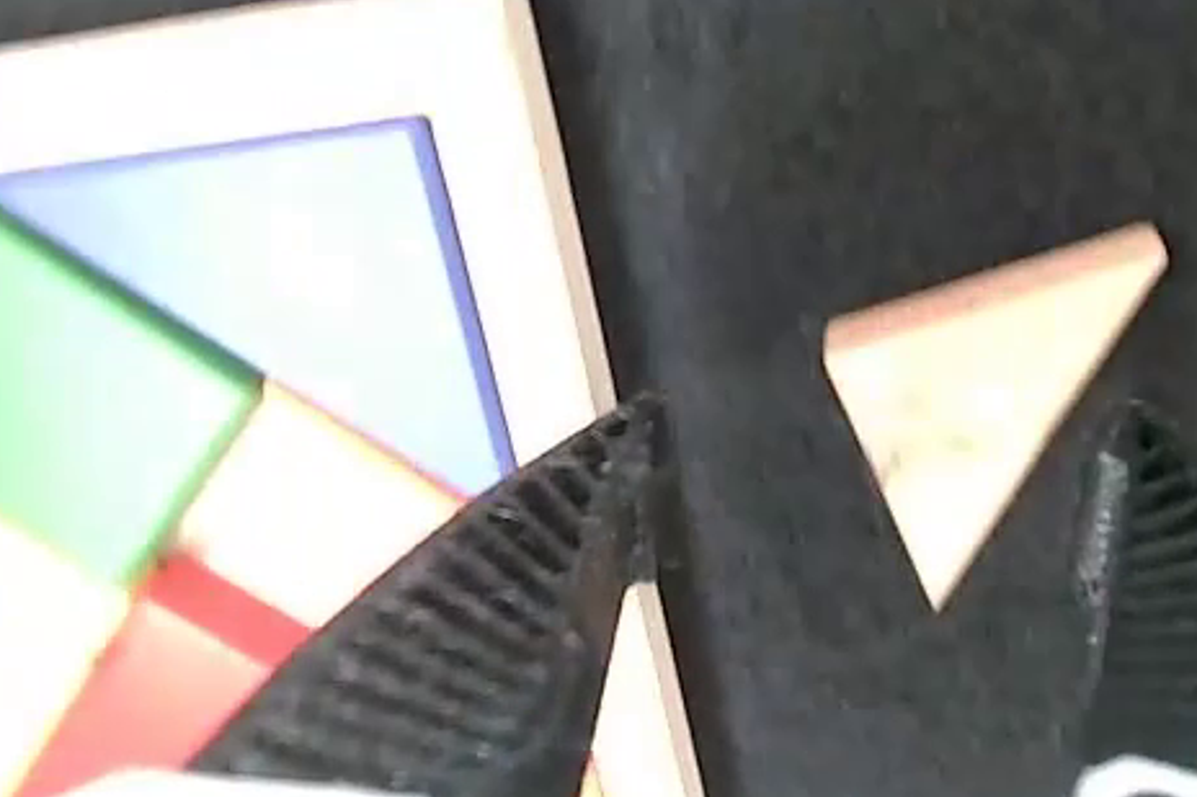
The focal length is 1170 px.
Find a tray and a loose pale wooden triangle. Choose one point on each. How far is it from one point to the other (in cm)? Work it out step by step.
Tray: at (540, 117), depth ≈ 11.3 cm
Loose pale wooden triangle: at (986, 383), depth ≈ 12.2 cm
Difference across the image ≈ 5.2 cm
Depth difference = 12.2 − 11.3 = 0.9 cm
Straight-line distance = √(difference across the image² + depth difference²) = √(5.2² + 0.9²) = 5.3 cm
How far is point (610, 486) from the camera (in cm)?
11.2
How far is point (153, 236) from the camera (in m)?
0.120
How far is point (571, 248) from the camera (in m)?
0.119
